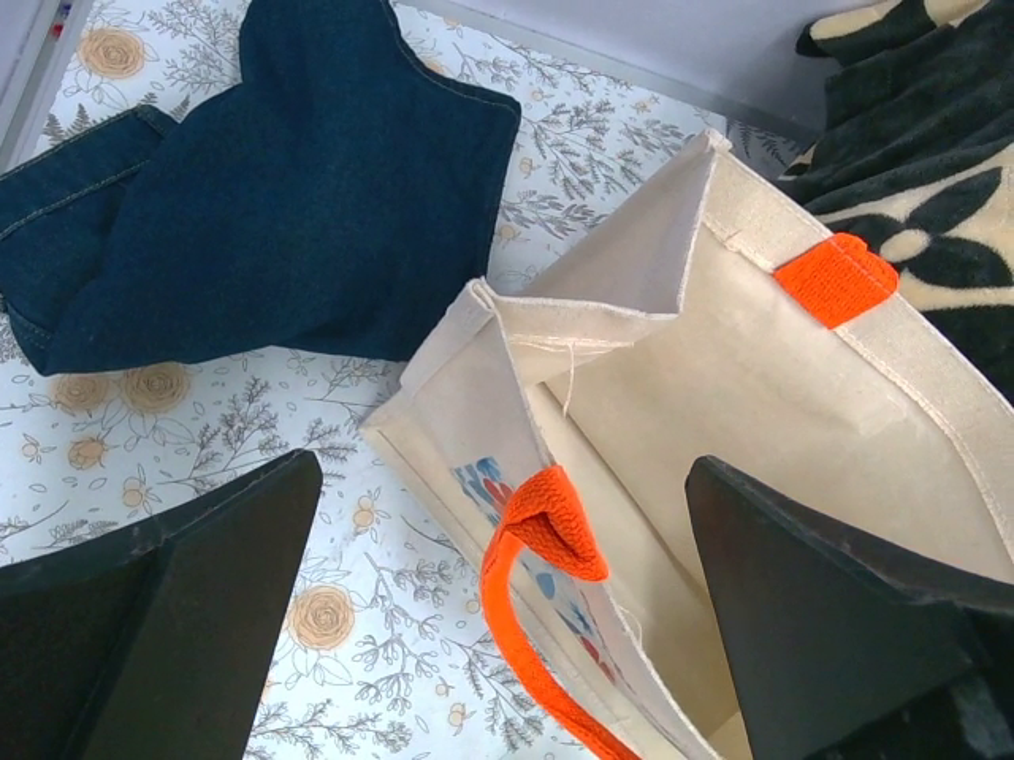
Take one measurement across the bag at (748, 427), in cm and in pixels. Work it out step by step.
Actual span ≈ 21.7 cm
Edge pixels: (484, 603), (918, 314)
Apparent span = √((918 - 484)² + (603 - 314)²) = 521 px
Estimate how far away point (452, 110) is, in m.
0.448
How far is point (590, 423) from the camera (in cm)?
42.9
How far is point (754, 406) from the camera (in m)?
0.329
